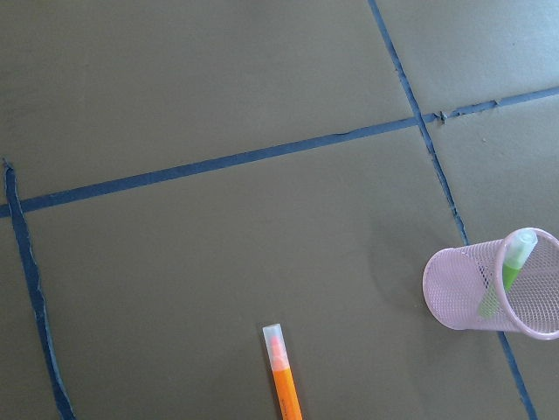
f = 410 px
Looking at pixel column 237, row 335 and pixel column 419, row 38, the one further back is pixel column 419, row 38.
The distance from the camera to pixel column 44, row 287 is 0.307m.
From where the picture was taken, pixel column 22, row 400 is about 0.286m away.
